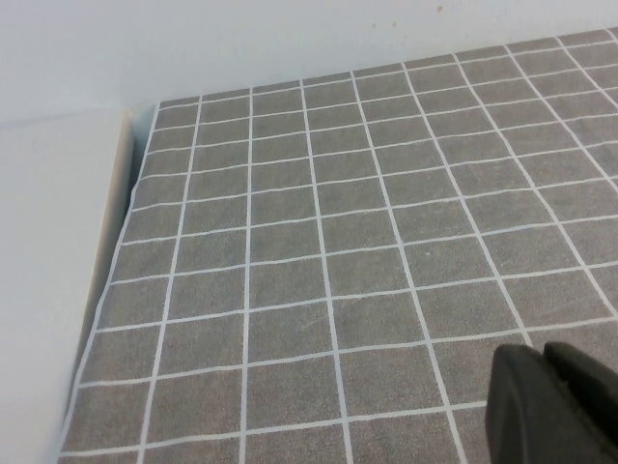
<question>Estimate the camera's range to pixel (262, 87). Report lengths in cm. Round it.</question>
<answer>Estimated at 57 centimetres.</answer>
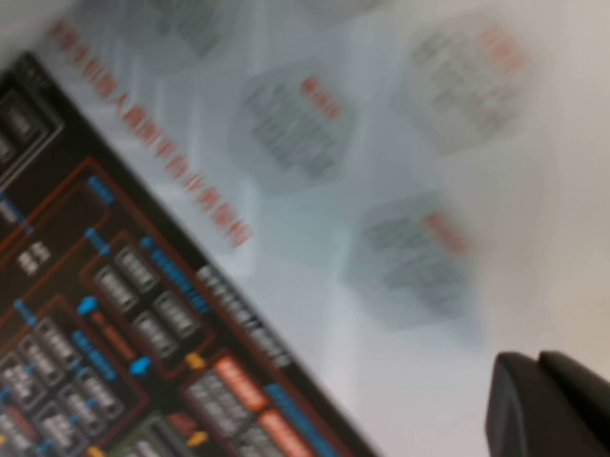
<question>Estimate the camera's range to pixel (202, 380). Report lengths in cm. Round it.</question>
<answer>Estimated at 16 centimetres.</answer>
